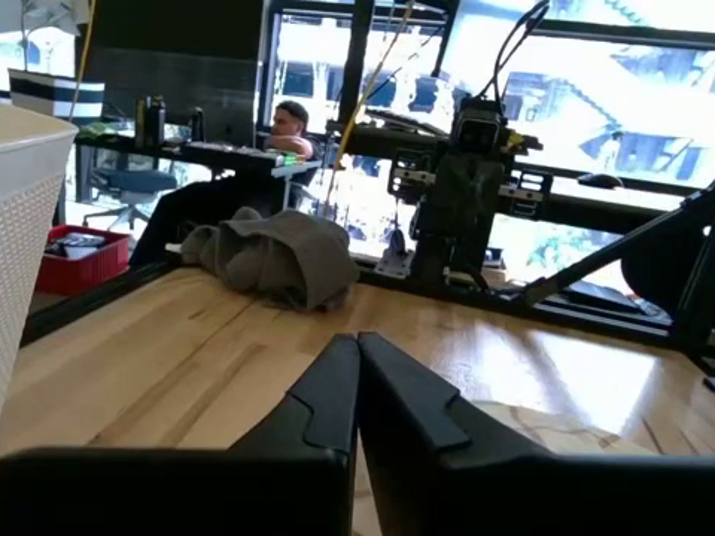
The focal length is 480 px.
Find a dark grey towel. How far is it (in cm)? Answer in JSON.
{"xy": [280, 258], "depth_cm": 62.6}
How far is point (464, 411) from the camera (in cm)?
6.8
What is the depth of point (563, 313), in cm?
74.6
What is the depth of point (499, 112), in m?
0.588
